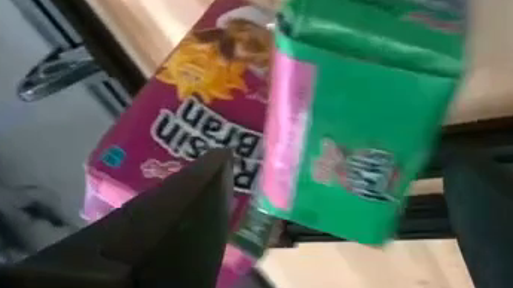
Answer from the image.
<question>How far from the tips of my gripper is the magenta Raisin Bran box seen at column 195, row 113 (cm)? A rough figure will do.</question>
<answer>11cm</answer>
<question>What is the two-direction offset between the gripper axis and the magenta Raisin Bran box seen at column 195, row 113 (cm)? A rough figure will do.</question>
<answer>left by 5cm, down by 2cm</answer>
